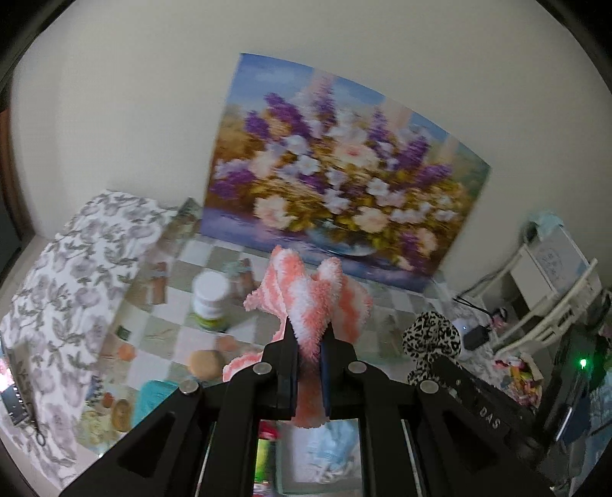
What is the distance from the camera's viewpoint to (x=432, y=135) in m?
0.37

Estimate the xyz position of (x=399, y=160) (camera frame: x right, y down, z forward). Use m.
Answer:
(0.187, -0.202, 0.406)

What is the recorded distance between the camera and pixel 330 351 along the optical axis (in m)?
0.09

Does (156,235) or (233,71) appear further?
(156,235)

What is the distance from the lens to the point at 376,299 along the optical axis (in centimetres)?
52.2

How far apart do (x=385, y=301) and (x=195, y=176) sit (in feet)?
1.77

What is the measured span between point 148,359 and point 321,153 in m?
0.46

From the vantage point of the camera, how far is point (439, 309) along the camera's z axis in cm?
57.1

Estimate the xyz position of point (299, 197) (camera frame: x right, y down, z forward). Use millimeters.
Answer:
(-10, -128, 448)

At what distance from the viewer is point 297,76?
318mm

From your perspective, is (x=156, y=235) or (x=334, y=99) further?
(x=156, y=235)

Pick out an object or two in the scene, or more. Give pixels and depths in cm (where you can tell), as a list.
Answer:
- large flower painting (325, 184): 43.4 cm
- scrunchie (432, 337): 20.0 cm
- phone (15, 398)
- checked table (172, 325): 33.6 cm
- white-capped bottle (209, 302): 29.0 cm
- fuzzy orange-and-white striped cloth (306, 298): 10.3 cm

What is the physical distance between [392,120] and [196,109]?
39.8 centimetres

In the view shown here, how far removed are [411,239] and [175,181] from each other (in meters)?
0.58

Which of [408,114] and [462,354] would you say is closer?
[408,114]

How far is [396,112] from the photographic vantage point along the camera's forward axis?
1.158 feet

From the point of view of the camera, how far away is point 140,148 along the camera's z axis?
16.73 inches

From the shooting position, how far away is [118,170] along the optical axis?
455 millimetres
